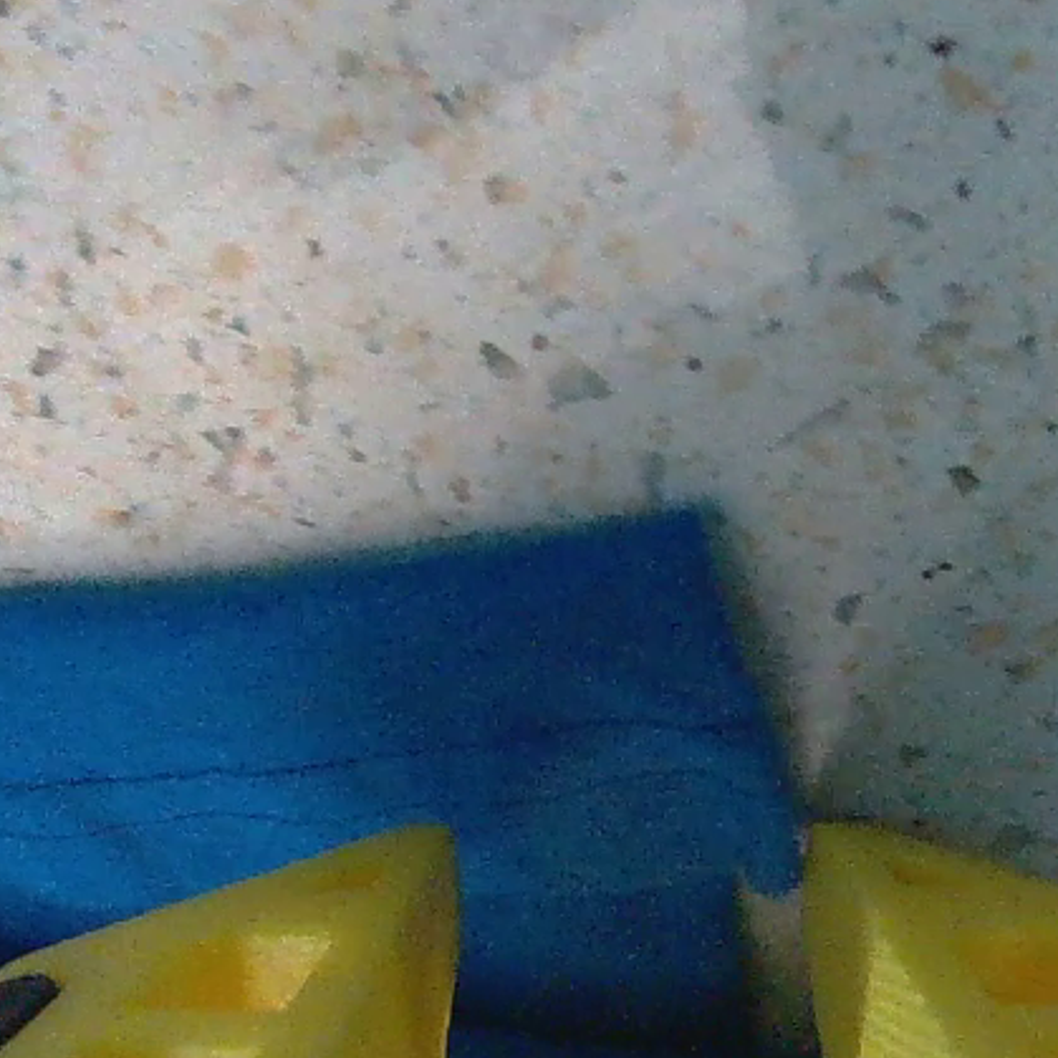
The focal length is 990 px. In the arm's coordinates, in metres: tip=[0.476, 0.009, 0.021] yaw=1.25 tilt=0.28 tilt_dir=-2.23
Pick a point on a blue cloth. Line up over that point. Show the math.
Blue cloth: pixel (51, 761)
Spot straight below the gripper: (645, 830)
Gap right in the image ~ -0.071 m
Gap up in the image ~ -0.002 m
Image right, in the arm's axes = (cos(yaw), sin(yaw)) = (cos(1.25), sin(1.25)) = (0.315, 0.949)
Image up, in the arm's axes = (-sin(yaw), cos(yaw)) = (-0.949, 0.315)
Move = gap right * image right + gap up * image up = -0.071 * (0.315, 0.949) + (-0.002) * (-0.949, 0.315) = (-0.020, -0.068) m
New position = tip + move = (0.476, 0.009) + (-0.020, -0.068) = (0.456, -0.059) m
Distance to move = sqrt((-0.020)**2 + (-0.068)**2) = 0.071 m
Lined up to begin with (within 0.02 m)? 0.071 >= 0.02, so no
